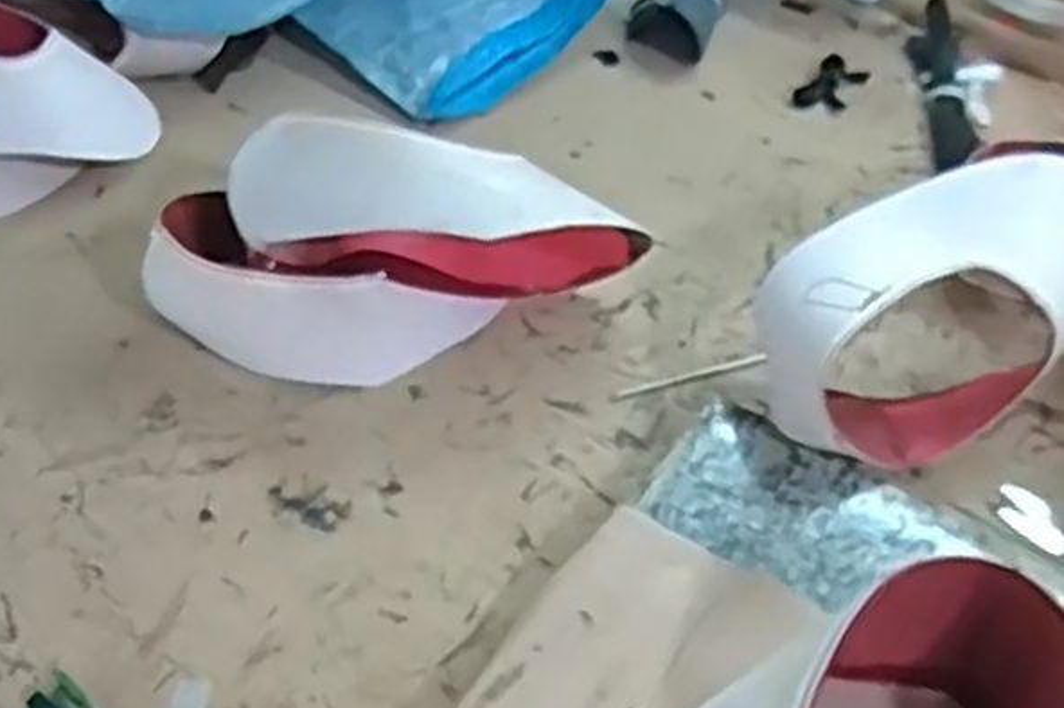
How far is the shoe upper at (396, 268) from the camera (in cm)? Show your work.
Opposite edges: (143, 289), (650, 240)
Physical size ≈ 25.3 cm
Size in pixels = √((650 − 143)² + (289 − 240)²) = 509 px
Focal length ≈ 1170 px
Depth = focal length × physical size / size in pixels = 1170 × 25.3 / 509 = 58.2 cm
